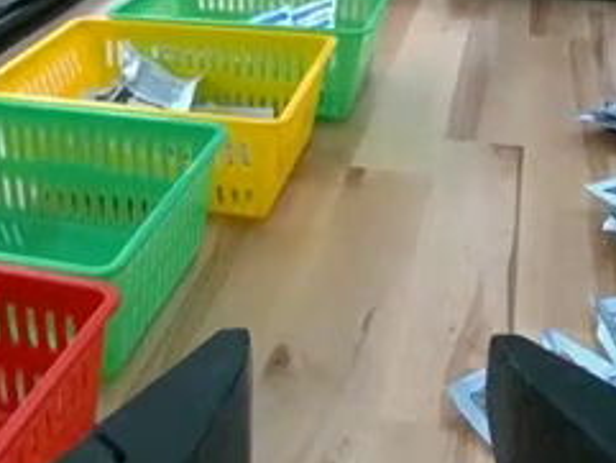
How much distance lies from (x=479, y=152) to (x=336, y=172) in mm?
82

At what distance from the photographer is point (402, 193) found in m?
0.414

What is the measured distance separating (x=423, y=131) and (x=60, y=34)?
0.695 ft

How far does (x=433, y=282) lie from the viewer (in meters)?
0.351

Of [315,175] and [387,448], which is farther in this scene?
[315,175]

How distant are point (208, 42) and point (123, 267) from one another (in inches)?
9.02

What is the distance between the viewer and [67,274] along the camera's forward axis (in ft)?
0.856

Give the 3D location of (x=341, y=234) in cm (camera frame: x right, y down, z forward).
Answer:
(1.5, 0.1, 38.5)

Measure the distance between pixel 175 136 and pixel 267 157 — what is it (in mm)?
42

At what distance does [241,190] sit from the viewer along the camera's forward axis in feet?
1.257

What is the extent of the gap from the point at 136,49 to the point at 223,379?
0.420m

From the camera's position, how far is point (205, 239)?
14.95 inches

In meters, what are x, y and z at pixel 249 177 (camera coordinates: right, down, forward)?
(-0.027, -0.024, 0.377)

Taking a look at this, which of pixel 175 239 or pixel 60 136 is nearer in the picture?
pixel 175 239

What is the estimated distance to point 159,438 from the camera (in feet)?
0.242

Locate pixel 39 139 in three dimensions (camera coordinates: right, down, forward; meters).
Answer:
(-0.123, -0.042, 0.378)

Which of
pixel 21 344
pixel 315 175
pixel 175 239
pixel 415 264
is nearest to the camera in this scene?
pixel 21 344

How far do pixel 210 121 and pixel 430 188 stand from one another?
12.7 cm

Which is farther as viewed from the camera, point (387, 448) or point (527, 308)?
point (527, 308)

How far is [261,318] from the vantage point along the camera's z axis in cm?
33.2

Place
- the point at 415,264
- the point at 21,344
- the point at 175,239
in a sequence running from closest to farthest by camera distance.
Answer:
the point at 21,344
the point at 175,239
the point at 415,264

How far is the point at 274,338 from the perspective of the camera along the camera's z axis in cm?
32.1

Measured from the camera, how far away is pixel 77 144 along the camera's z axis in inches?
14.71
